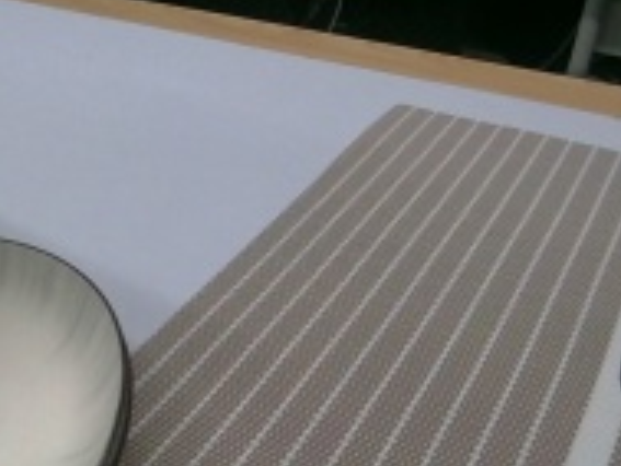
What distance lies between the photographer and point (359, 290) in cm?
30.4

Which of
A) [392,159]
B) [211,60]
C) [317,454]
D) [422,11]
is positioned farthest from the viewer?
[422,11]

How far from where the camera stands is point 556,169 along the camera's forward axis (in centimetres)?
38.4

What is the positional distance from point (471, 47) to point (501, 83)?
1.281 m

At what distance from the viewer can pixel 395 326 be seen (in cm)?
28.7

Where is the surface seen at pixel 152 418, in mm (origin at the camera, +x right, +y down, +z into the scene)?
(-56, 65, 246)

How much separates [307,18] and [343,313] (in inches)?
70.37

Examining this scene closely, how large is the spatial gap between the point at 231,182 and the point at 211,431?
162 mm

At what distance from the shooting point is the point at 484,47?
5.698ft

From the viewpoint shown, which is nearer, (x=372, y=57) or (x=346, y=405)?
(x=346, y=405)

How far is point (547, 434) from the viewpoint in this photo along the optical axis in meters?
0.246

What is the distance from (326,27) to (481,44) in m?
0.452

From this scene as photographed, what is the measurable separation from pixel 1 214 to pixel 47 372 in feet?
0.440

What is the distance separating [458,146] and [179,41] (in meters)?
0.245

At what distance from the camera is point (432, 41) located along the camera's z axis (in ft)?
5.844

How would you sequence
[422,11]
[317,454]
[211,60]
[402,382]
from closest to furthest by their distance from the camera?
[317,454] → [402,382] → [211,60] → [422,11]

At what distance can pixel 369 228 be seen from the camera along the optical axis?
34.0 centimetres

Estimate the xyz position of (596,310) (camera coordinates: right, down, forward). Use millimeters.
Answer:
(110, 30, 296)

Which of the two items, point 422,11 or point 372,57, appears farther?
point 422,11

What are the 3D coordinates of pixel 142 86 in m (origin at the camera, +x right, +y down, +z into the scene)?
(-0.113, -0.099, 0.471)

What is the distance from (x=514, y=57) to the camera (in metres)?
1.799

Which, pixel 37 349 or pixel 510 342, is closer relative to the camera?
pixel 37 349

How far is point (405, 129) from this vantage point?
16.56 inches
